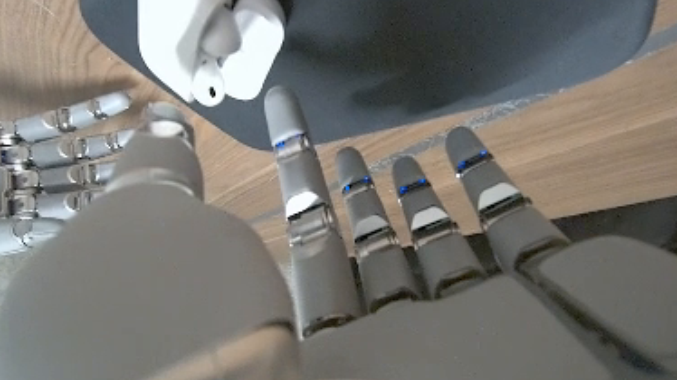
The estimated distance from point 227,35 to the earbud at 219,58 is 0.009 meters.
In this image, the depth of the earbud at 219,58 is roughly 0.152 meters.
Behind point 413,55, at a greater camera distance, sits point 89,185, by 0.139 meters.
